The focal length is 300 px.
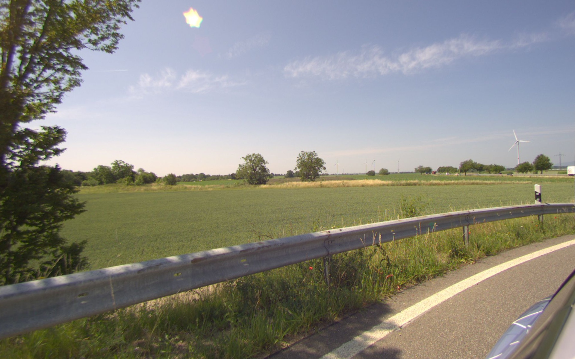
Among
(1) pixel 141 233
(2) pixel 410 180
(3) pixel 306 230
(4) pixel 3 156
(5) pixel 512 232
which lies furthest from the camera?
(2) pixel 410 180

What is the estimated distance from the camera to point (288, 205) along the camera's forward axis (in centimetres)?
3490

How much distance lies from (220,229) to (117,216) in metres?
15.8

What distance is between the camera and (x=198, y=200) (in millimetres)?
46961

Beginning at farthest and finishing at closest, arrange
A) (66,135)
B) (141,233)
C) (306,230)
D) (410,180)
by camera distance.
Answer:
(410,180)
(141,233)
(306,230)
(66,135)

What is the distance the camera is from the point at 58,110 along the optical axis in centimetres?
630

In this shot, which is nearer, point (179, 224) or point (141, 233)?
point (141, 233)

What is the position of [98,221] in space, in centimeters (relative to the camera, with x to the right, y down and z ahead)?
(-1756, 414, 2822)

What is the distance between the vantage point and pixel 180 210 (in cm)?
3405

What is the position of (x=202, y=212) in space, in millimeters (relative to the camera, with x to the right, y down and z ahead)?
(-8677, 3795, 31918)

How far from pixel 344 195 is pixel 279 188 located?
23861mm

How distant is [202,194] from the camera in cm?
5677

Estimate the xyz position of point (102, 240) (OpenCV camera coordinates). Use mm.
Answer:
(-11667, 4006, 19191)

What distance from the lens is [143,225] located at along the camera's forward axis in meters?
25.0

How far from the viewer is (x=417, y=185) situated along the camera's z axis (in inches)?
2470

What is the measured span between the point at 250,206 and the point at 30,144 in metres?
30.8

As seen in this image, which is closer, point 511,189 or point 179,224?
point 179,224

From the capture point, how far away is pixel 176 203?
43.3 metres

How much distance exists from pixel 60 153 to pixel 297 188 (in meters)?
63.7

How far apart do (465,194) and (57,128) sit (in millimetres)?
48257

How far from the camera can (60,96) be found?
6.18 metres

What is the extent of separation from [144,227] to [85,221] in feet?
30.6
